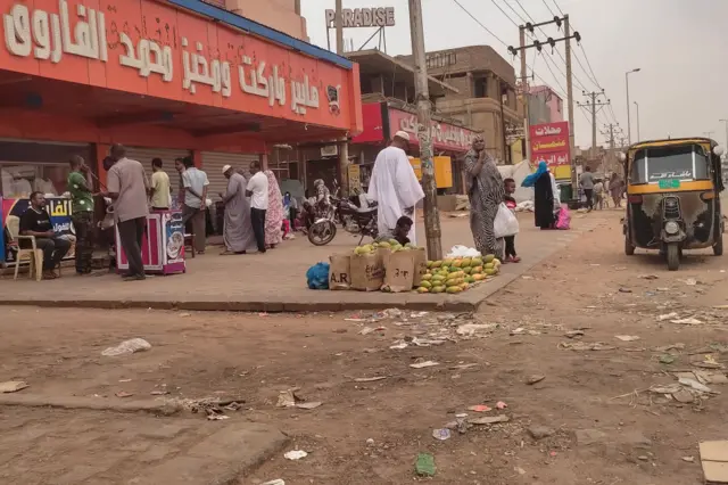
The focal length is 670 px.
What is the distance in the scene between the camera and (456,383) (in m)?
4.11

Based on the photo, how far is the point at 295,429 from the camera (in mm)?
3422

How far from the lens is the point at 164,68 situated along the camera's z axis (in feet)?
35.5

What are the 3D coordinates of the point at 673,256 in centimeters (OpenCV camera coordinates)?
(424, 19, 919)

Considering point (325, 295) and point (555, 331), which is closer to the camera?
point (555, 331)

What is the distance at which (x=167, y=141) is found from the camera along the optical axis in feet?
47.3

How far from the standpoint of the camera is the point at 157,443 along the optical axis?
312 centimetres

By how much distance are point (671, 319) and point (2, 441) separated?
17.0 feet

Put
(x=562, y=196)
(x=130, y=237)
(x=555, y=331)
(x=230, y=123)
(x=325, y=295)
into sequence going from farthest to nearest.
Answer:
(x=562, y=196) > (x=230, y=123) > (x=130, y=237) > (x=325, y=295) > (x=555, y=331)

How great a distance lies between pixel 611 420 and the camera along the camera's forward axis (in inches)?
132

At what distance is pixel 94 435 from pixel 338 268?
14.3 feet

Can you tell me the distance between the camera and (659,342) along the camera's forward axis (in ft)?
16.4

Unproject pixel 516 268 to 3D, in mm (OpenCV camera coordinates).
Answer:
(2093, 350, 9180)

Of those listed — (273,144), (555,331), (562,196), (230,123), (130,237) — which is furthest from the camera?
(562,196)

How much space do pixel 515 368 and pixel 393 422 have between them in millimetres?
1220

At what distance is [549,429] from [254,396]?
173 centimetres

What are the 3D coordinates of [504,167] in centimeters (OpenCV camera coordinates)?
(628, -333, 3002)

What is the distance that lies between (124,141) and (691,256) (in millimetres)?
10489

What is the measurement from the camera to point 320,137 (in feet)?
60.8

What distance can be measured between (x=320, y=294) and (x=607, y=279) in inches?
154

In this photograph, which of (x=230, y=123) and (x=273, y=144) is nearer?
(x=230, y=123)

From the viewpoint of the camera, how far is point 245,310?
7.05m

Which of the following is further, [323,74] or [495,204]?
[323,74]
